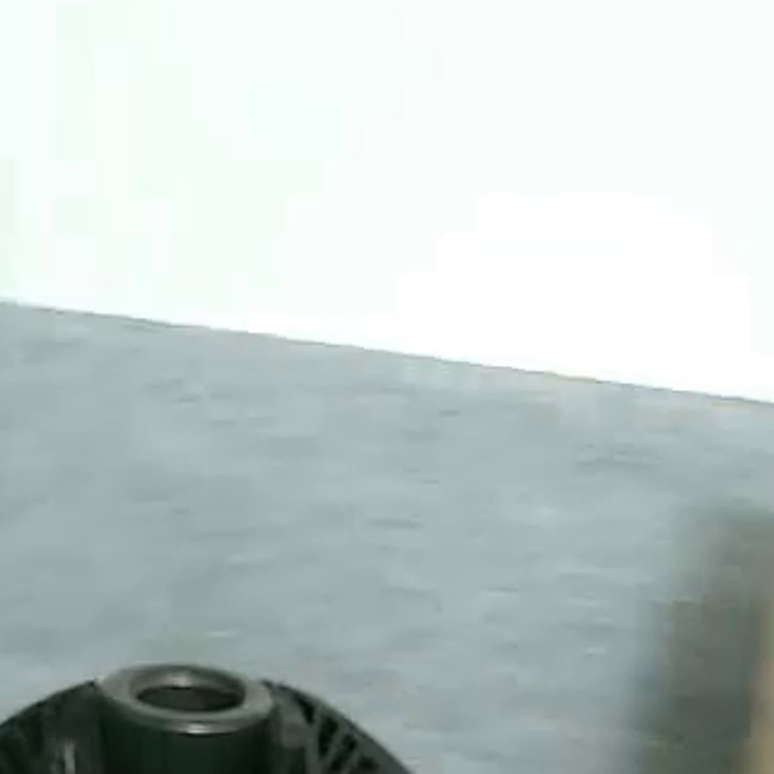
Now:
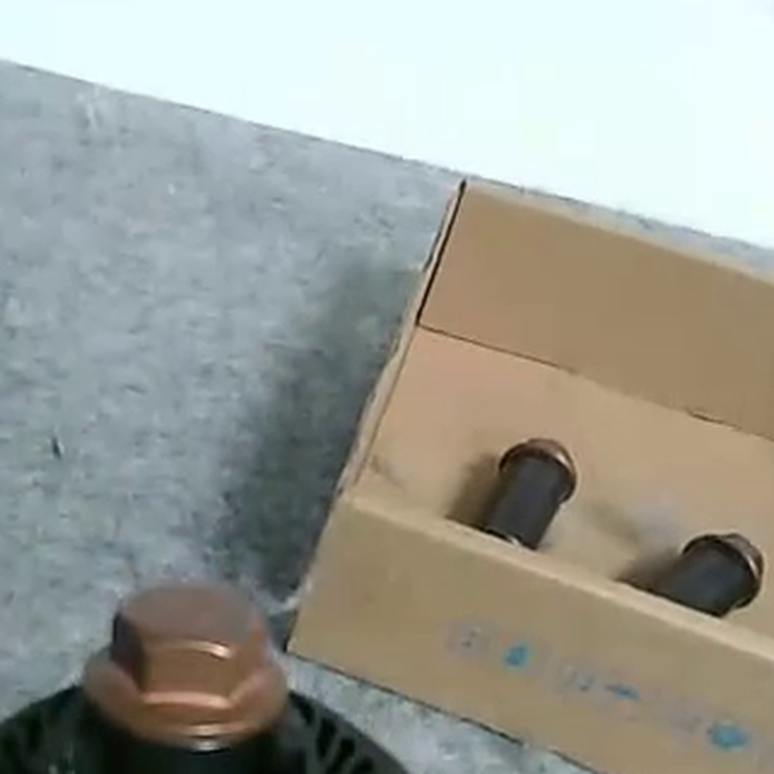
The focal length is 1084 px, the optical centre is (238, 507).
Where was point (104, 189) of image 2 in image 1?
[454, 454]
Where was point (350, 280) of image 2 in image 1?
[718, 527]
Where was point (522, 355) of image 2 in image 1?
out of view
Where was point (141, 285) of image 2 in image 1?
[501, 544]
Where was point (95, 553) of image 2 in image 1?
out of view
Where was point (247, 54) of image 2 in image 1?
[581, 318]
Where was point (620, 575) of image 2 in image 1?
out of view
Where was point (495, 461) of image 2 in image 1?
out of view
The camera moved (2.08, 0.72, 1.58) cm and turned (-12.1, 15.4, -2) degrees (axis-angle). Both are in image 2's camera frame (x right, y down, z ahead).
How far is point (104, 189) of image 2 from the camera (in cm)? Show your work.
In image 1: (454, 454)
Lens distortion: small
With the camera's turn undone = (454, 454) rotated by (12.1, -15.4, 2) degrees = (167, 223)
Shift in x = 167 - 104 = 63 px
Pixels from centre = 167 - 238 = -71 px
Depth = (focal length * move right - pixels from centre * move ahead) / shift = (1084 * 2.08 - (-71) * 1.58) / 63 = (2254.72 - (-112.18)) / 63 = 2366.9 / 63 = 37.6 cm
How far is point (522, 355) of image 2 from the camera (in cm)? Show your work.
In image 1: out of view, so can't triangulate
Depth by eye ≈ 34.0 cm
